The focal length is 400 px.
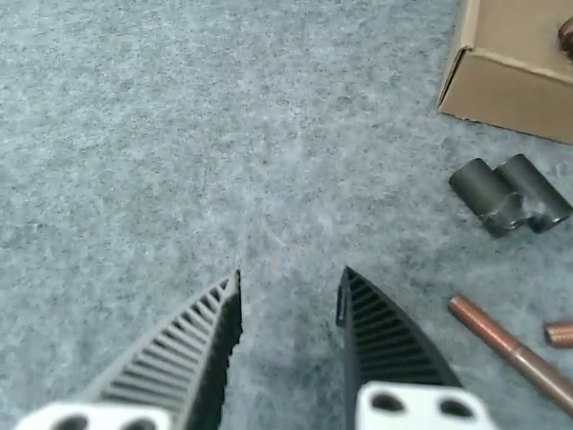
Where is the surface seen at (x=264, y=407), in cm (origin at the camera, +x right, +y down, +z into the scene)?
(-0.8, 7.1, 15.2)

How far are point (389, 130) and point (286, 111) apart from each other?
0.165ft

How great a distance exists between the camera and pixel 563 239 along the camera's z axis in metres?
0.167

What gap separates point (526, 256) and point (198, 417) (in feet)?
0.477

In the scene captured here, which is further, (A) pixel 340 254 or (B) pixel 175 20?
(B) pixel 175 20

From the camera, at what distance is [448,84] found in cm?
18.5

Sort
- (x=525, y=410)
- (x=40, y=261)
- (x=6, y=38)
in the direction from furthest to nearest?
(x=6, y=38) > (x=40, y=261) > (x=525, y=410)

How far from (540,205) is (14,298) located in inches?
8.82

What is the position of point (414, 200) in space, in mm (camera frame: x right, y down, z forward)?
(57, -8, 177)

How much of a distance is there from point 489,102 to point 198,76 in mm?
141

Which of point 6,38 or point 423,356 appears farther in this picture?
point 6,38

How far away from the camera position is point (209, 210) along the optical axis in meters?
0.180

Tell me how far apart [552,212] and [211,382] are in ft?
0.483

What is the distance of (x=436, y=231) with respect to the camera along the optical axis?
0.171 meters

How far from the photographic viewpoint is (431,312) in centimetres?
16.0

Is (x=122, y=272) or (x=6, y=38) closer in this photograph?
(x=122, y=272)

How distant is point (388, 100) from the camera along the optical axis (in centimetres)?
19.8

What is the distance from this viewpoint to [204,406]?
84 millimetres

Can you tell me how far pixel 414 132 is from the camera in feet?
0.627

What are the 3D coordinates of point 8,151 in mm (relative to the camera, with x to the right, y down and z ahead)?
(-139, -33, 202)

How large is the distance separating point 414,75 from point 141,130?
0.456 ft

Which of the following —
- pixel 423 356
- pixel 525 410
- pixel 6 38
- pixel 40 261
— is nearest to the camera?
pixel 423 356

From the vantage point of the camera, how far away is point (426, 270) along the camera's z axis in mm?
165
